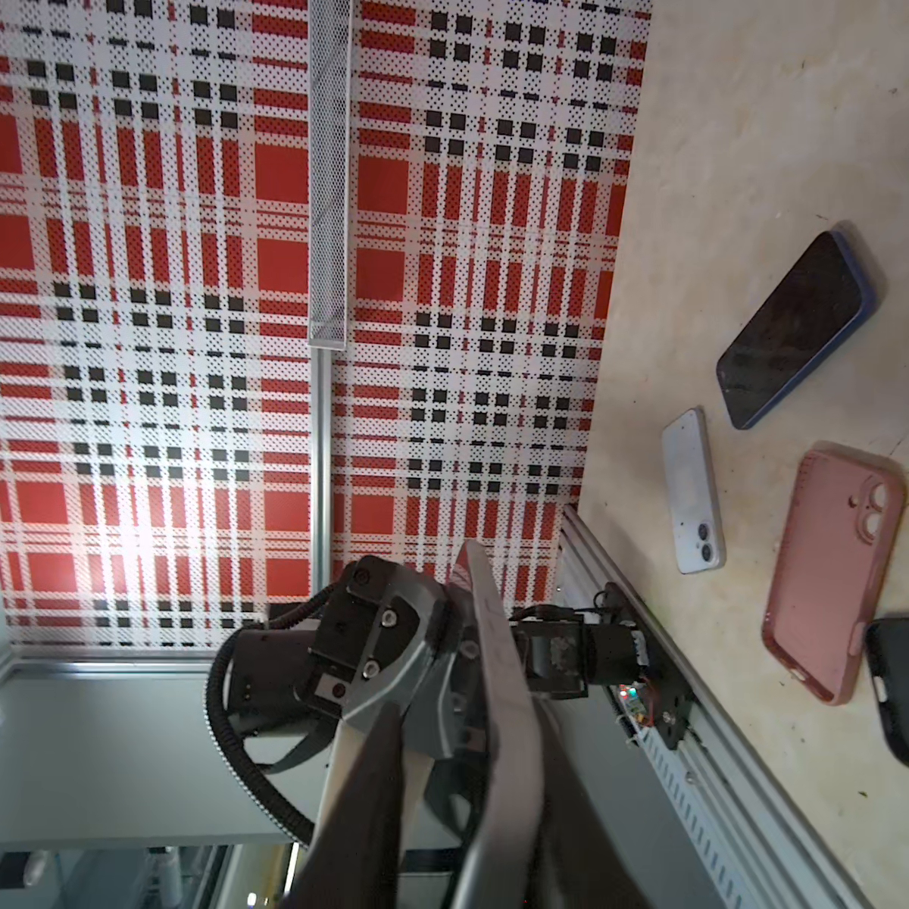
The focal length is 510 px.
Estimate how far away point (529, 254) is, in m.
0.772
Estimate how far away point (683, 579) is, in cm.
51.9
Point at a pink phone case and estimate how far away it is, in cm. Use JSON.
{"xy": [848, 494], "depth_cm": 33.4}
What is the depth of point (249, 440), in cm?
80.6
